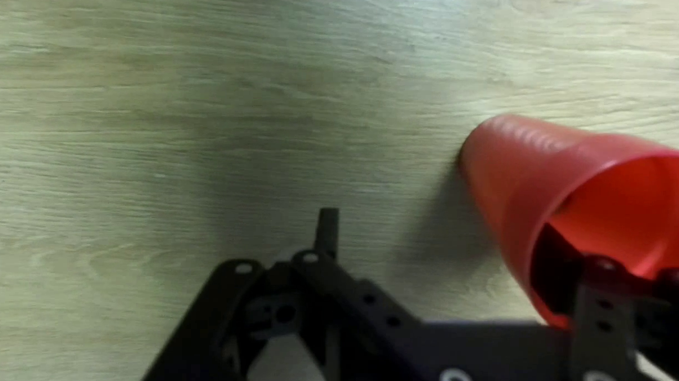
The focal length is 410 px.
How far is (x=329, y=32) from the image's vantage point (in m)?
0.214

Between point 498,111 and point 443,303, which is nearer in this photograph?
point 498,111

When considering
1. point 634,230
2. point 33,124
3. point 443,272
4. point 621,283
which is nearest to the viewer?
point 621,283

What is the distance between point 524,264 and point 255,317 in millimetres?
92

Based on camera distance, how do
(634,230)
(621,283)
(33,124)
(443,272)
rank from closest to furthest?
(621,283)
(634,230)
(33,124)
(443,272)

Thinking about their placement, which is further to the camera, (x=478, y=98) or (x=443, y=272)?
(x=443, y=272)

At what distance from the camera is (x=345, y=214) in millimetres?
250

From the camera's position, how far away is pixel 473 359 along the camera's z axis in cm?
8.0

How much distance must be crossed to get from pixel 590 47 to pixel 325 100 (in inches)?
5.87

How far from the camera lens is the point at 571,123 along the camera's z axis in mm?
238

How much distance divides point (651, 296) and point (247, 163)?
193mm

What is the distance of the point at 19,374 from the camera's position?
0.279 metres

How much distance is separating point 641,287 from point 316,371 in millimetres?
227

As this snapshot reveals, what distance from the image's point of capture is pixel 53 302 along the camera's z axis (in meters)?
0.261

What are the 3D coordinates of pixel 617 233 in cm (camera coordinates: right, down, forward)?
(12.3, 1.9, 17.9)

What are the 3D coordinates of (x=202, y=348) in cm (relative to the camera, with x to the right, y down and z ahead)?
(-2.8, 3.3, 8.4)

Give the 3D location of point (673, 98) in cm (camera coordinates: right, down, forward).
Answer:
(19.5, -5.4, 23.6)

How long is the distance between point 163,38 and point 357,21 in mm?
101

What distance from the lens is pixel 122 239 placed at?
248 mm

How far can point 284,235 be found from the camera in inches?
9.95

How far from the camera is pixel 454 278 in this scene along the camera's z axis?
269 mm

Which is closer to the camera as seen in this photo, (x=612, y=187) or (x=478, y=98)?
(x=612, y=187)

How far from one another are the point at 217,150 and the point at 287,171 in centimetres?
4.1
